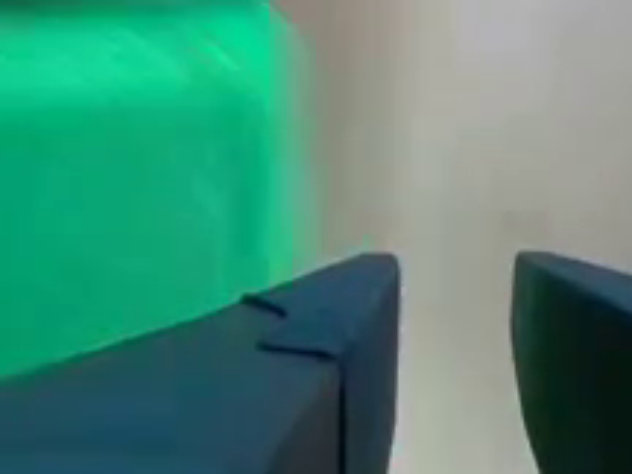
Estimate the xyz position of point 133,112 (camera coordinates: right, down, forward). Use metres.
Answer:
(-0.048, -0.033, 0.250)

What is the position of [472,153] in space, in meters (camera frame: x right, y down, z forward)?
(0.039, -0.021, 0.235)

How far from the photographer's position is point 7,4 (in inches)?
10.02

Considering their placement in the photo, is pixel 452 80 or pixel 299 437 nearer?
pixel 299 437

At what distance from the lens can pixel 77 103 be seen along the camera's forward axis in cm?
25.3

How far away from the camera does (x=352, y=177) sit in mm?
241

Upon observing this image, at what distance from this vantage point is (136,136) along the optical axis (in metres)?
0.251

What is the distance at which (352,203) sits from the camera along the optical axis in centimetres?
24.1

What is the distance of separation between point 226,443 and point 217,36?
20.6 centimetres

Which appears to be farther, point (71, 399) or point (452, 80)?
point (452, 80)

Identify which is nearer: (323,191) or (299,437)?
(299,437)

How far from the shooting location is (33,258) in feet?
0.844

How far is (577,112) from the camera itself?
0.752 ft

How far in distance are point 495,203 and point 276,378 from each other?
7.15 inches

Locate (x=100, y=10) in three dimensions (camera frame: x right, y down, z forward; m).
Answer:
(-0.057, -0.060, 0.249)

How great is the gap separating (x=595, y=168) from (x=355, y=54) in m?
0.066

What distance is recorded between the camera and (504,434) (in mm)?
237

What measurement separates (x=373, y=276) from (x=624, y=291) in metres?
0.023

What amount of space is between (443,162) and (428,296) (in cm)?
3.4

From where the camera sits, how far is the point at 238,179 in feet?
0.806
